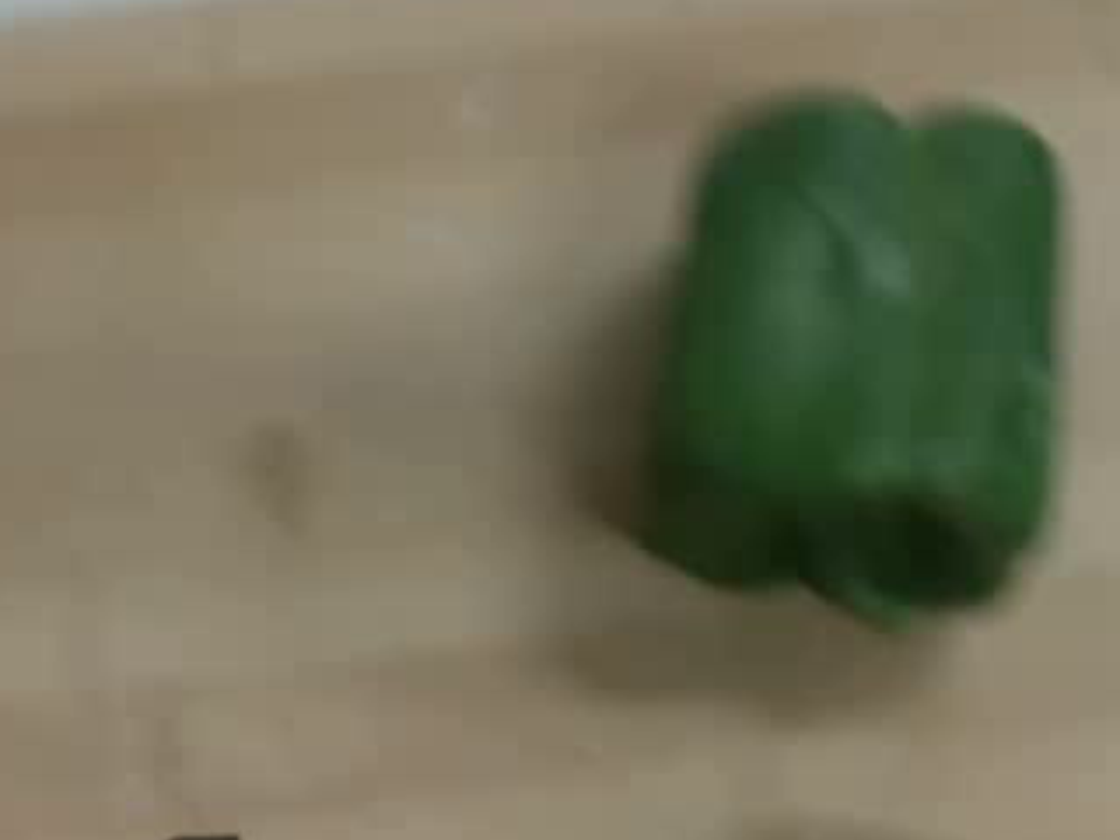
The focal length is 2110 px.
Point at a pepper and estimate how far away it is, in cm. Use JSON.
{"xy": [859, 348], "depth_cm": 33.4}
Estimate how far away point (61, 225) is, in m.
0.410
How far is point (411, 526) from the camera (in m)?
0.388
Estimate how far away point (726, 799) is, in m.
0.372
